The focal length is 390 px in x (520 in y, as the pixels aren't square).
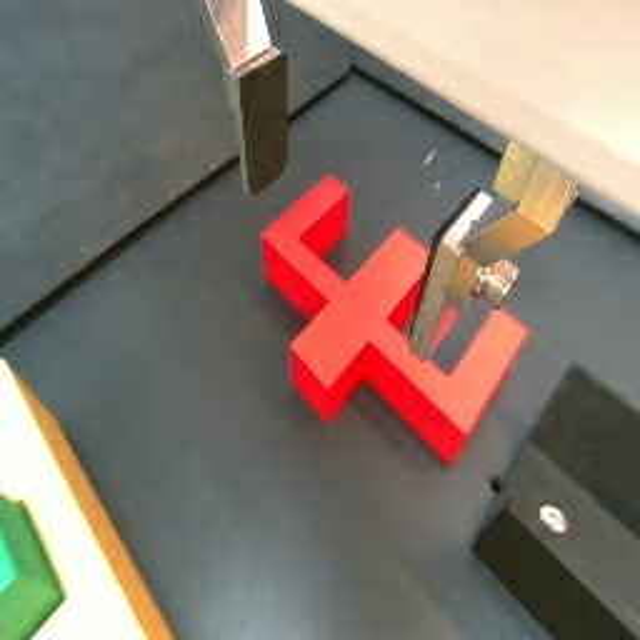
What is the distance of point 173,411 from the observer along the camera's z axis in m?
0.232

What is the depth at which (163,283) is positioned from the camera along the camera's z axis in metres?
0.278

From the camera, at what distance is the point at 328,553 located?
0.195 meters

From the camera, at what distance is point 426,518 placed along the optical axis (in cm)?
20.2

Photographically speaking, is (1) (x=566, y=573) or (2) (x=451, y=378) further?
(2) (x=451, y=378)

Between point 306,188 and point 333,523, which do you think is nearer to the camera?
point 333,523

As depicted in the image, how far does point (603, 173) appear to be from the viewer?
0.198 feet

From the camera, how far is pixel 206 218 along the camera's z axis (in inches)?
12.19

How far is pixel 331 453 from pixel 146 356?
0.127 metres

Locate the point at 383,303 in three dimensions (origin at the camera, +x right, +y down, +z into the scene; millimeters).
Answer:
(42, -8, 230)

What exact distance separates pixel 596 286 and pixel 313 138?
241mm

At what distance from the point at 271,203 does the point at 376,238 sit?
0.087 meters

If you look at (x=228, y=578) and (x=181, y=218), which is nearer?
(x=228, y=578)

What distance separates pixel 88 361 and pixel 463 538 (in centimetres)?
23.5

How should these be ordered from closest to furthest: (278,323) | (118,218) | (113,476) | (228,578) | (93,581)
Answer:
(93,581) → (228,578) → (113,476) → (278,323) → (118,218)

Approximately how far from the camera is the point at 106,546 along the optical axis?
16.1 centimetres

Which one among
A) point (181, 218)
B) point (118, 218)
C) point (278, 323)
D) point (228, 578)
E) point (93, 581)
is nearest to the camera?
point (93, 581)

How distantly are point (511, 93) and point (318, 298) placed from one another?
178mm

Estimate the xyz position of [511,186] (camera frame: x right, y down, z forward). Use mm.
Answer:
(51, -27, 101)

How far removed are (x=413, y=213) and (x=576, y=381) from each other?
15.1cm

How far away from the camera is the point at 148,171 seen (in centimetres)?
29.6

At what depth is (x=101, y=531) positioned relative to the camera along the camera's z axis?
16.6 cm

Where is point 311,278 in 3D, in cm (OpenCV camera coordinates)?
(-0.1, -2.0, 24.0)
